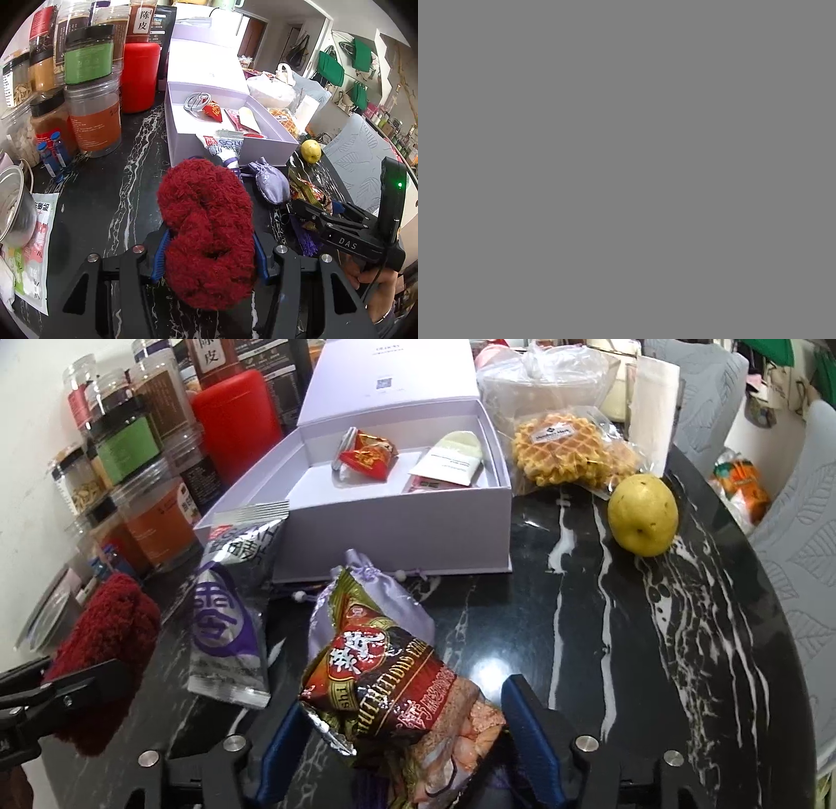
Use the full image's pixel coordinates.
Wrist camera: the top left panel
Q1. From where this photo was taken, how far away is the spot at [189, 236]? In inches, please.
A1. The depth is 3.2 in.

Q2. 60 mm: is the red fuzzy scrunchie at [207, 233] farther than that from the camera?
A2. Yes.

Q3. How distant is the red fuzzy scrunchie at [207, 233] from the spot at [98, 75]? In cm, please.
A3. It's about 21.3 cm.

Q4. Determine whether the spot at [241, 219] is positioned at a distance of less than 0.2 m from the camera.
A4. Yes.

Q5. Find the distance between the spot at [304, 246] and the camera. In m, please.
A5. Roughly 0.179 m.

